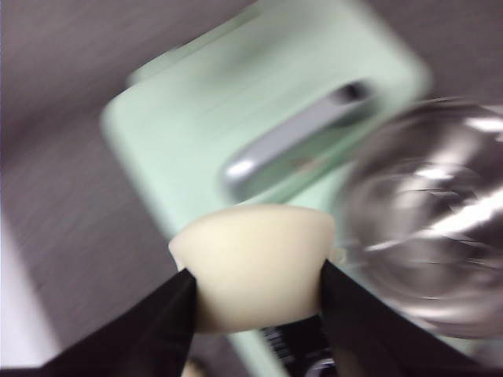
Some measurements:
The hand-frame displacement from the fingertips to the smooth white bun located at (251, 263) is 0.3 centimetres to the left, 1.6 centimetres up and 1.8 centimetres back.
